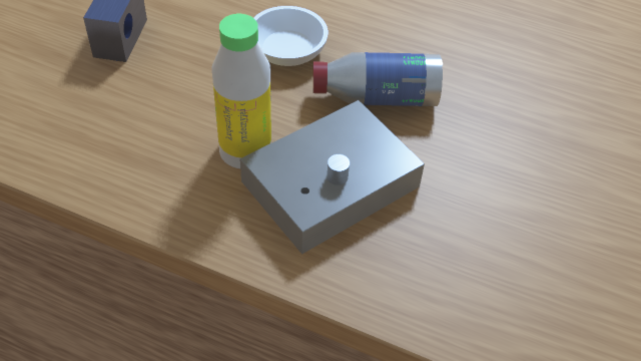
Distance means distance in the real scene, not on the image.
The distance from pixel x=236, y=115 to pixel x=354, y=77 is 0.130 metres.
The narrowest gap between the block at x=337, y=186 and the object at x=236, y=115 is 0.007 metres.
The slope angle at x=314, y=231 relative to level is 89 degrees.
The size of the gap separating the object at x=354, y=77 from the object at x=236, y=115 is 0.059 metres.
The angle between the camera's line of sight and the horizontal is 50 degrees.
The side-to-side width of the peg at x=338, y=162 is 0.018 metres.
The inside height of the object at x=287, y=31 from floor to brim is 0.020 metres.
